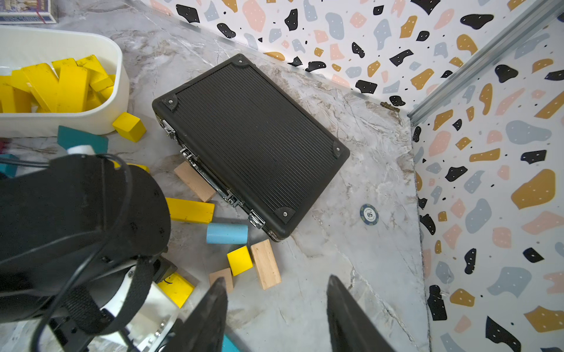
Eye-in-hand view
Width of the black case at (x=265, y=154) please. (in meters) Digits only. 0.289
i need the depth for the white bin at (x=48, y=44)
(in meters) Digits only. 0.333
